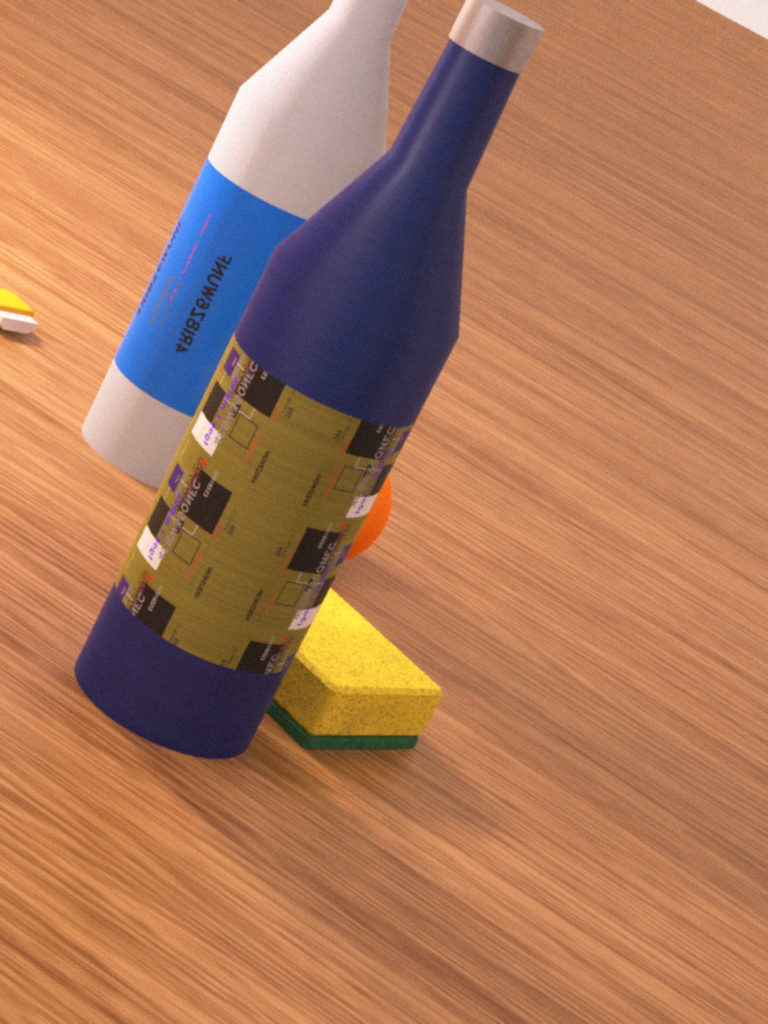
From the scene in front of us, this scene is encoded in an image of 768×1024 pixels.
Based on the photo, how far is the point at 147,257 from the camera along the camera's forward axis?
1.541 m

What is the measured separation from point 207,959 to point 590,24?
11.146ft

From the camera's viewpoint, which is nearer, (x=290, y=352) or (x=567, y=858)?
(x=290, y=352)

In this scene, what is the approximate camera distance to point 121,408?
1179 millimetres

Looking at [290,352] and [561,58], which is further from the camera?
[561,58]

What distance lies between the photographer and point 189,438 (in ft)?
3.030

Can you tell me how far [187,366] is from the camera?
3.814 feet

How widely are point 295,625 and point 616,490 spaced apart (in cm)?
65.4

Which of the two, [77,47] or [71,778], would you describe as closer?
[71,778]

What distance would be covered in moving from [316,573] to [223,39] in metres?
1.512

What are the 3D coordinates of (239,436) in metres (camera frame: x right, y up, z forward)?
(-0.053, 0.028, 0.901)

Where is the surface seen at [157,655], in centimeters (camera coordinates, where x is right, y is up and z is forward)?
(-8.5, -5.4, 92.6)

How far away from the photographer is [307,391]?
2.917ft

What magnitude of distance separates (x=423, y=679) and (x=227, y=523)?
16.2 cm

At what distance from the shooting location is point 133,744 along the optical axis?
3.041 ft

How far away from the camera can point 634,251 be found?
2354mm

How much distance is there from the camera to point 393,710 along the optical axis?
1.017m
